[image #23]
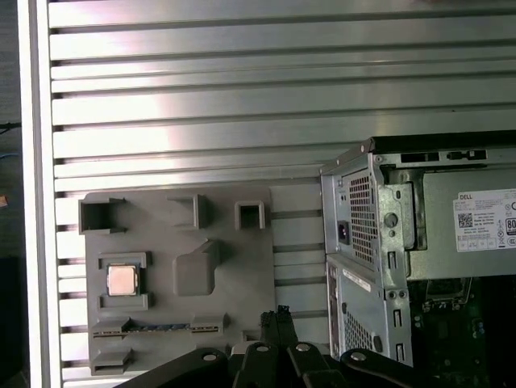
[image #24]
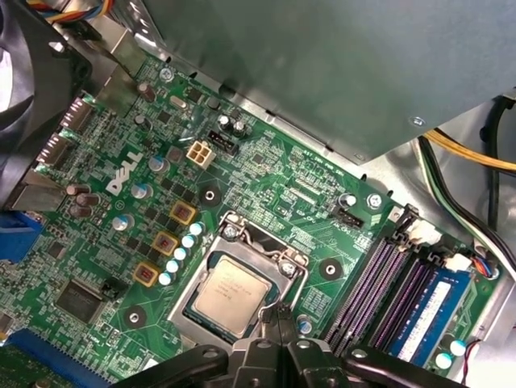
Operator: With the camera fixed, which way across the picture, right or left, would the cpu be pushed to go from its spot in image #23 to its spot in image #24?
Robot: right
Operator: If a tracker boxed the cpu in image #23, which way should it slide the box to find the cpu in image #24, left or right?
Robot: right
